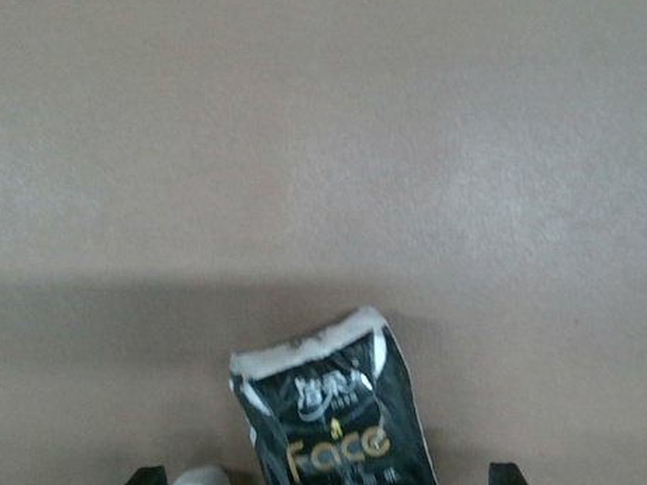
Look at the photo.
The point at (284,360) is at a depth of 14.8 centimeters.
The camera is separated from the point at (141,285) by 19.1 centimeters.
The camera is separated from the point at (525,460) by 17.7 centimeters.
